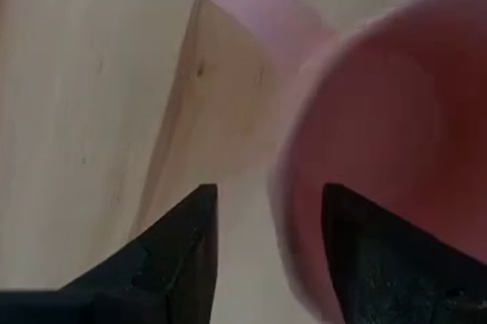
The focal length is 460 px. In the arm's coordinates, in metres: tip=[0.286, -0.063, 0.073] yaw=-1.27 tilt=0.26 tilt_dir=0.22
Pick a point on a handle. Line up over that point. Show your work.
Handle: pixel (261, 3)
Where the gripper would land: (255, 156)
Offset right in the image ≈ 0.002 m
Offset up in the image ≈ 0.063 m
Image right, in the arm's axes = (cos(yaw), sin(yaw)) = (cos(-1.27), sin(-1.27)) = (0.296, -0.955)
Image up, in the arm's axes = (-sin(yaw), cos(yaw)) = (0.955, 0.296)
Move = offset right · image right + offset up · image up = 0.002 · (0.296, -0.955) + 0.063 · (0.955, 0.296) = (0.061, 0.017) m
Goal = tip + move = (0.286, -0.063) + (0.061, 0.017) = (0.347, -0.046) m
Length of the move = √(0.061² + 0.017²) = 0.063 m
Lined up to begin with (within 0.02 m)? 0.063 ≥ 0.02, so no
